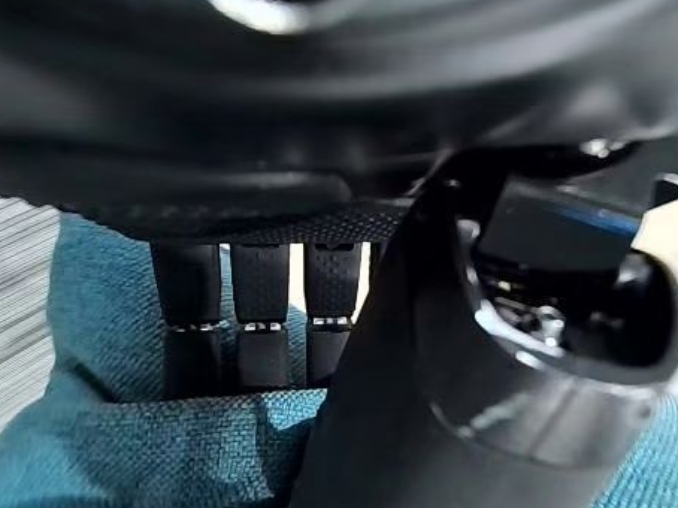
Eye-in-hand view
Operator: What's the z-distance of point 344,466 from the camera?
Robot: 76 mm.
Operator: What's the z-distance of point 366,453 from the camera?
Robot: 71 mm.
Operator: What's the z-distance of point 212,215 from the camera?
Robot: 74 mm.
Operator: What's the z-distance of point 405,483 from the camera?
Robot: 65 mm.
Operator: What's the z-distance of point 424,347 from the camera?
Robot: 61 mm.
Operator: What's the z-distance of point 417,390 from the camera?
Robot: 61 mm.
